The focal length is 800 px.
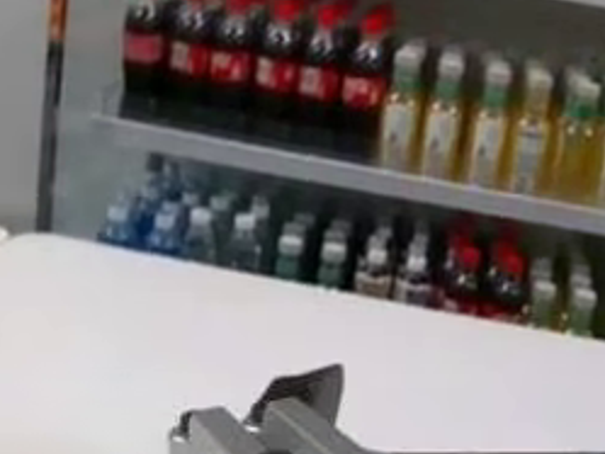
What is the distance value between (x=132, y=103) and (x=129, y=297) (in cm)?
87.9

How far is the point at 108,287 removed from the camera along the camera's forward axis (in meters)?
0.58

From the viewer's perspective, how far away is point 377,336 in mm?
554

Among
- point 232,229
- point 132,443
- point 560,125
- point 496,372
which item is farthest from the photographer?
point 232,229

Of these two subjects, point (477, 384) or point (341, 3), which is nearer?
point (477, 384)

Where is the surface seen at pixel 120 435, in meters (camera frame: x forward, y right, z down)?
(0.424, -0.086, 0.102)

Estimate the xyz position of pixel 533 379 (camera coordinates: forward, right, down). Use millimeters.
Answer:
(515, 153, 101)

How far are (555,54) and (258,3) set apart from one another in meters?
0.58

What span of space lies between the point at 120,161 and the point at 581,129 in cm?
89.9

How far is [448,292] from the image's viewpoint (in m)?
1.34

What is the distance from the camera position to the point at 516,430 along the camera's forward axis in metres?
0.46

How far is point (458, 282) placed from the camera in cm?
132.7

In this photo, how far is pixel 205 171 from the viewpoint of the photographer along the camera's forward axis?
1.64 meters

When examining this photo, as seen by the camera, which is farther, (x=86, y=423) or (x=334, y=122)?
(x=334, y=122)

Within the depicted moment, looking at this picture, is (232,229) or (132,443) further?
(232,229)

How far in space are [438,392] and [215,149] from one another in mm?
908

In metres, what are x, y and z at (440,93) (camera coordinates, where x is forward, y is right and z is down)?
(1.279, 0.227, -0.217)

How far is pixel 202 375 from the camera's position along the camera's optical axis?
0.48 meters

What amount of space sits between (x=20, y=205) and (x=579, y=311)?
1.46m

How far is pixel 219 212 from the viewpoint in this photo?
1.43 m

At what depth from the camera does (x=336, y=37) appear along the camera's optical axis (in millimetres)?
1305

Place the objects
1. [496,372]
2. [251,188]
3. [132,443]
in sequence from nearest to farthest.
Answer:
[132,443], [496,372], [251,188]

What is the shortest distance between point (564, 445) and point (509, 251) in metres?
0.93
